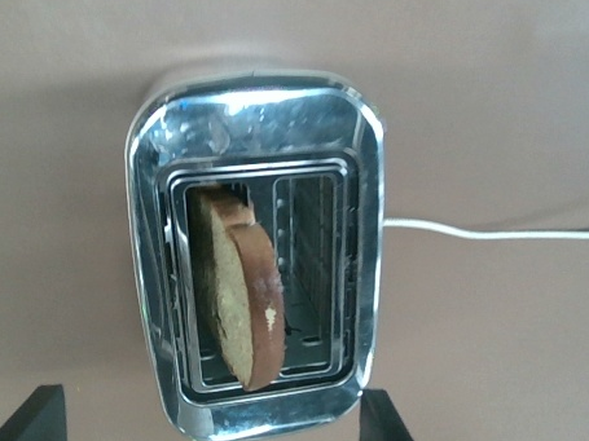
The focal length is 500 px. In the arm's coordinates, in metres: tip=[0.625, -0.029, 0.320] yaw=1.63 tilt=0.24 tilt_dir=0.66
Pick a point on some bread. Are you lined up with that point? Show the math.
Bread: pixel (238, 287)
Where the gripper would land: (196, 237)
Gap right in the image ≈ 0.020 m
Gap up in the image ≈ -0.012 m
Image right, in the arm's axes = (cos(yaw), sin(yaw)) = (cos(1.63), sin(1.63)) = (-0.059, 0.998)
Image up, in the arm's axes = (-sin(yaw), cos(yaw)) = (-0.998, -0.059)
Move = gap right · image right + gap up · image up = 0.020 · (-0.059, 0.998) + (-0.012) · (-0.998, -0.059) = (0.011, 0.021) m
Target = tip + move = (0.625, -0.029) + (0.011, 0.021) = (0.636, -0.008) m
Length of the move = √(0.011² + 0.021²) = 0.024 m
Lined up (within 0.02 m)? 0.024 ≥ 0.02, so no
